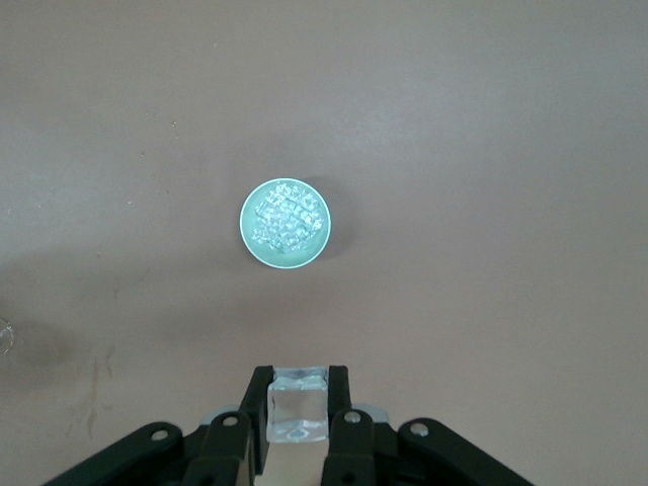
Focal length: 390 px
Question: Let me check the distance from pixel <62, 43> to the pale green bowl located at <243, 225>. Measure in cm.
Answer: I'd say 38.8cm.

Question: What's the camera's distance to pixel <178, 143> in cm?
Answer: Close to 60.7cm.

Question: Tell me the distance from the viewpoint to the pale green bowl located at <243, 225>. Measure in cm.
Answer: 57.9cm.

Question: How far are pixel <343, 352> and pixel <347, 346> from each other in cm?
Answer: 1.3cm

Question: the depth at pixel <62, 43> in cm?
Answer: Looks like 58.4cm.

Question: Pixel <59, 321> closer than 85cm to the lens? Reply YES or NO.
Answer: YES.

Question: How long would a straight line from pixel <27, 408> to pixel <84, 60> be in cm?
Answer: approx 60.6cm

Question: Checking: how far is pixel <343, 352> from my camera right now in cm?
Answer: Around 66.4cm.

